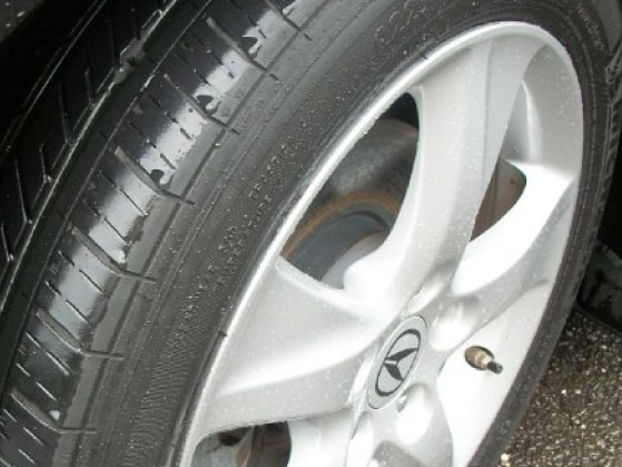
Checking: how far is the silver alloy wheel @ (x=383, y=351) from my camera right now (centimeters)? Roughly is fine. Around 112 cm.
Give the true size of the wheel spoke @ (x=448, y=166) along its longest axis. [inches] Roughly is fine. Around 7 in.
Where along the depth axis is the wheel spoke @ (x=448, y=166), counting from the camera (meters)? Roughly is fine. Around 1.08 m.
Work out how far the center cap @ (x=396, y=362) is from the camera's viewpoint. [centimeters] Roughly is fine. Around 115 cm.
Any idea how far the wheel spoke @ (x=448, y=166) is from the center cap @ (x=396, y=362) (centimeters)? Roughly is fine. Around 14 cm.
